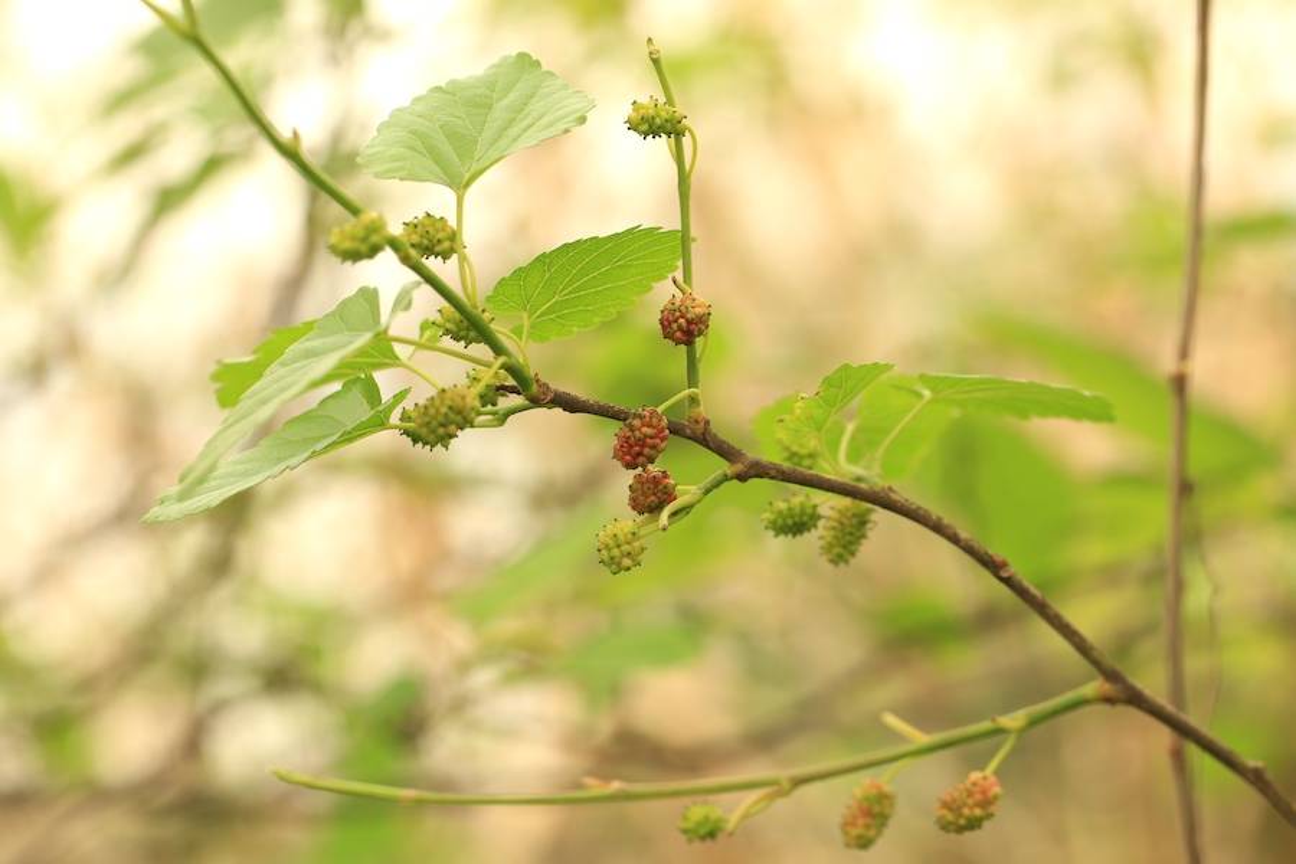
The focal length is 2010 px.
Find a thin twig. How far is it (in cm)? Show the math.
Pixel: (723, 785)
Opposite edges: (274, 774), (1109, 699)
Span in pixels = sqrt((1109 - 274)^2 + (774 - 699)^2) = 838 px
Actual span ≈ 16.5 cm
Distance = focal length * actual span / span in pixels = 2010 * 16.5 / 838 = 39.6 cm
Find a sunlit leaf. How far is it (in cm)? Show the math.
Pixel: (285, 447)
Opposite edges: (144, 519), (406, 392)
Span in pixels = sqrt((406 - 144)^2 + (519 - 392)^2) = 291 px
Actual span ≈ 5.3 cm
Distance = focal length * actual span / span in pixels = 2010 * 5.3 / 291 = 36.6 cm
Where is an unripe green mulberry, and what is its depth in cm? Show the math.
Pixel: (441, 416)
Opposite edges: (402, 434), (475, 399)
Span in pixels = sqrt((475 - 402)^2 + (434 - 399)^2) = 81 px
Actual span ≈ 1.4 cm
Distance = focal length * actual span / span in pixels = 2010 * 1.4 / 81 = 34.7 cm
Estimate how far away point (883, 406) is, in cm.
43.4
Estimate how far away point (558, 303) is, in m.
0.386
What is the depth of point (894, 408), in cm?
43.5
